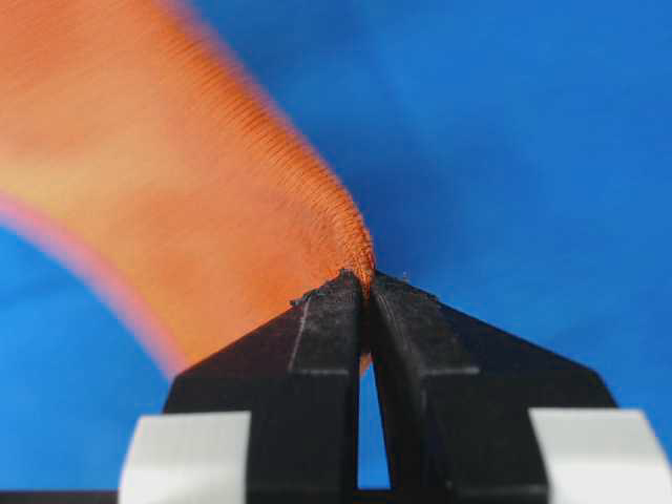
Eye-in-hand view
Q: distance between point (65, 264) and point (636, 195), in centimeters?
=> 26.5 cm
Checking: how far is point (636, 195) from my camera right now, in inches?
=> 12.4 in
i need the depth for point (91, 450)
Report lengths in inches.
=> 11.6 in
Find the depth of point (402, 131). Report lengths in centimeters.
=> 32.9 cm
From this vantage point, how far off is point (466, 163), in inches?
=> 12.7 in
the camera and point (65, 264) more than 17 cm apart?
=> Yep
